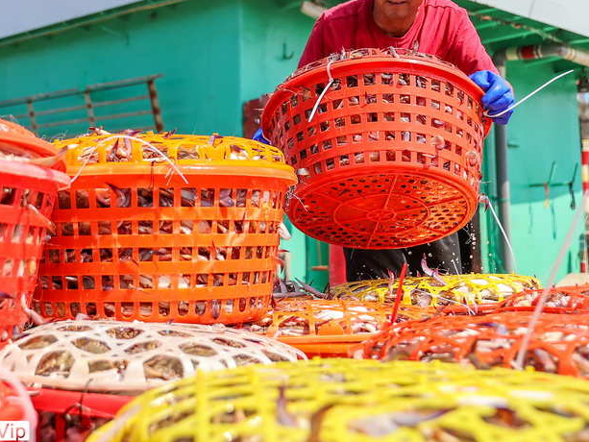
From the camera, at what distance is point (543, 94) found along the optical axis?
25.5ft

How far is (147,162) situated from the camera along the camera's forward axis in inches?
54.2

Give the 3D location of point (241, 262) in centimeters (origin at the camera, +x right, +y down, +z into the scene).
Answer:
(-11, 9, 151)

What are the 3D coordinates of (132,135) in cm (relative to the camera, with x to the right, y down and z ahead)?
(-35, -18, 149)

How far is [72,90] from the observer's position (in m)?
5.94

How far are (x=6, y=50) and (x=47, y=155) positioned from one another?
6.30 m

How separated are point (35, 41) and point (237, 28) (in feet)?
8.09

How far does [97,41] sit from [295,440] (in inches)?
237

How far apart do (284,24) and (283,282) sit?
3.61m

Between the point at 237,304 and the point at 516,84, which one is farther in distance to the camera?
the point at 516,84

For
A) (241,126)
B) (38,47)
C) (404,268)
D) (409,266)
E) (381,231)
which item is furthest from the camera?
(38,47)

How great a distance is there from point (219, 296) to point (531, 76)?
7095mm

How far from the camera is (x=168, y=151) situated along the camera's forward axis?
1447mm

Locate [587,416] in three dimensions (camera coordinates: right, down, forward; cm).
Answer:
(28, 18, 72)

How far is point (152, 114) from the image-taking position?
222 inches

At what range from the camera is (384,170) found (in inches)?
68.5

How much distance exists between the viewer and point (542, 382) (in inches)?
33.6

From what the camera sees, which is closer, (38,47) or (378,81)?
(378,81)

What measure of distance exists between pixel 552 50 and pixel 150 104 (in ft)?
12.3

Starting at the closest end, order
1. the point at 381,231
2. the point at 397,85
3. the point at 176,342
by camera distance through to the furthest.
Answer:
1. the point at 176,342
2. the point at 397,85
3. the point at 381,231

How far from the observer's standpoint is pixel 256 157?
161cm

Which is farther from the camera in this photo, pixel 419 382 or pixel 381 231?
pixel 381 231

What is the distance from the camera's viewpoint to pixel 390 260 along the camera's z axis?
107 inches
